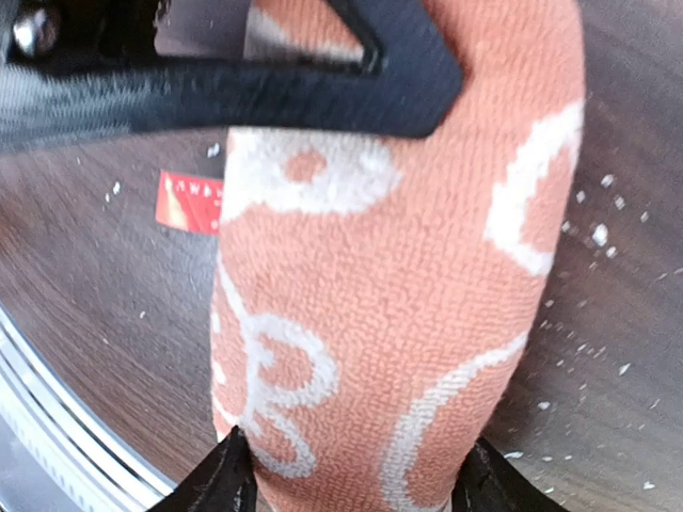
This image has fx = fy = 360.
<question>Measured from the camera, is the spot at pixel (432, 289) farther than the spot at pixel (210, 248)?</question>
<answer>no</answer>
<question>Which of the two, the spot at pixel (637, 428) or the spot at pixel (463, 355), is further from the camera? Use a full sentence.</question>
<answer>Checking the spot at pixel (637, 428) against the spot at pixel (463, 355), the farther from the camera turns out to be the spot at pixel (637, 428).</answer>
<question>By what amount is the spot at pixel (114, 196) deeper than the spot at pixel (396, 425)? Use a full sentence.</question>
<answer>The difference in camera distance, the spot at pixel (114, 196) minus the spot at pixel (396, 425), is 5.4 centimetres.</answer>
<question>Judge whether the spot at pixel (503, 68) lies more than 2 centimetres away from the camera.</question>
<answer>yes</answer>
